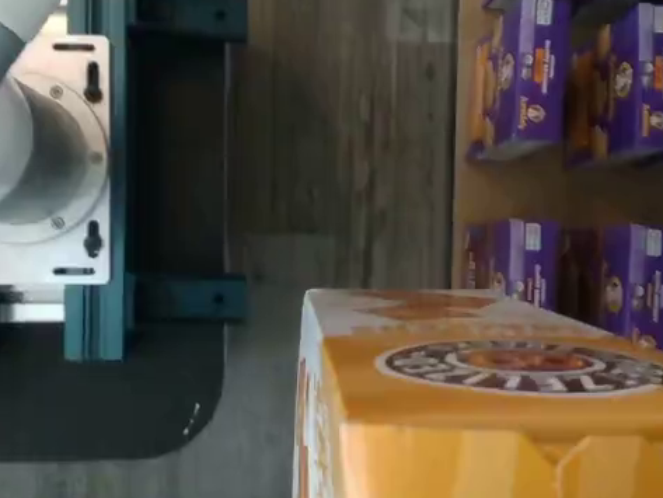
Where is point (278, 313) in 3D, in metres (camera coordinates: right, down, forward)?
(-0.067, 0.081, 1.060)

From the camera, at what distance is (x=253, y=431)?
1.055 m

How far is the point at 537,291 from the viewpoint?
2.635ft

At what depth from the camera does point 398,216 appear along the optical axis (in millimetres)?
1072

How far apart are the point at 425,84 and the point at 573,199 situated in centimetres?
23.8

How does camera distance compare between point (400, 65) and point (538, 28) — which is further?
point (400, 65)

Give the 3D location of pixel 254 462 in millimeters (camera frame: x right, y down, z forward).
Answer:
(-95, 263, 1054)

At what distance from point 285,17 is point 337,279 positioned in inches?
13.27

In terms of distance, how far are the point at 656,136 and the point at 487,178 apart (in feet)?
0.748

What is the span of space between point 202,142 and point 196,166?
2.1 cm

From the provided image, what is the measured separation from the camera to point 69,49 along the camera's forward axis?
2.116 ft

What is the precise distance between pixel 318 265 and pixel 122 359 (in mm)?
433

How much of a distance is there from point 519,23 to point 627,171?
29.0cm

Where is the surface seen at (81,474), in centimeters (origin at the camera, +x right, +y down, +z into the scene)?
(-30.2, 27.3, 104.1)

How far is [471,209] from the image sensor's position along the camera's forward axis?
3.287 ft

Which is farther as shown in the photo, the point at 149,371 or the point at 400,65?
the point at 400,65

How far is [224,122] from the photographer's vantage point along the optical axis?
727 mm

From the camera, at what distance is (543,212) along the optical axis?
1.005 meters

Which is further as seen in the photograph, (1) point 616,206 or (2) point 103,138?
(1) point 616,206

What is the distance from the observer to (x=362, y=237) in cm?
106.8

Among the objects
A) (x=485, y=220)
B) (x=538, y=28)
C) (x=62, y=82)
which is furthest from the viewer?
(x=485, y=220)

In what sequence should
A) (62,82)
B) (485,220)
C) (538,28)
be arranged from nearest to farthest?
(62,82) < (538,28) < (485,220)

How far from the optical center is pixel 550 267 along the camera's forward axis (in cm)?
80.4
